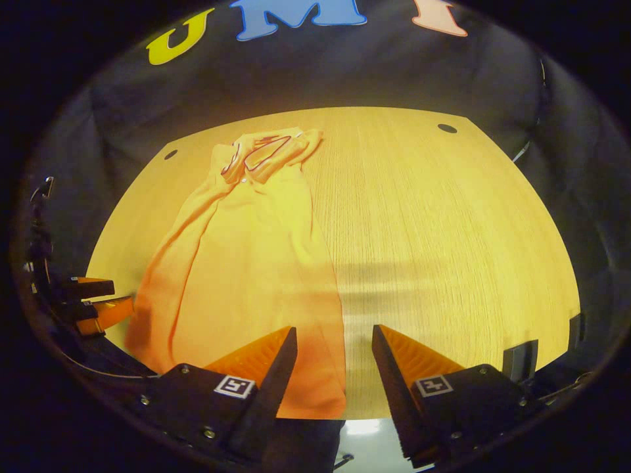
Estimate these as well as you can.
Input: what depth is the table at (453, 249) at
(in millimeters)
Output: 203 millimeters.
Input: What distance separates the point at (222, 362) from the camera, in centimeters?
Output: 8.9 centimeters.
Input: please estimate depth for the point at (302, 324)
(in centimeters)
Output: 18.3 centimeters.
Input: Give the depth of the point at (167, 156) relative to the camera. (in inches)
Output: 21.4 inches.
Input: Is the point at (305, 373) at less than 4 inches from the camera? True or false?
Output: False.
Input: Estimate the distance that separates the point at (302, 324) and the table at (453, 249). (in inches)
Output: 7.4 inches.
